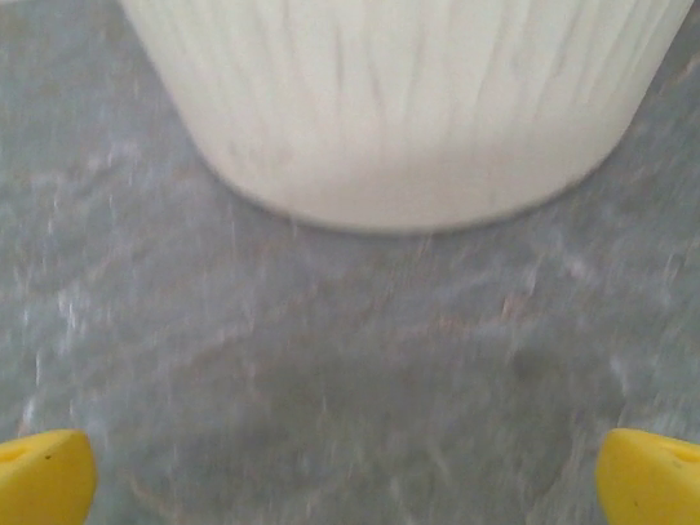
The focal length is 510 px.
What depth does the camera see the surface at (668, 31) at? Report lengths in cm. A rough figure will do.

Its depth is about 16 cm.

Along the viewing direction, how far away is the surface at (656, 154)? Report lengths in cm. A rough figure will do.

21 cm.

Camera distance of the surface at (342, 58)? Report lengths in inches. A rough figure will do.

Estimated at 5 in.

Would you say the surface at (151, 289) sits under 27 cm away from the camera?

yes

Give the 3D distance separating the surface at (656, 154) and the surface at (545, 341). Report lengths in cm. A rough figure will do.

~11 cm

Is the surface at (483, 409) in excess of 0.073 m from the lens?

yes

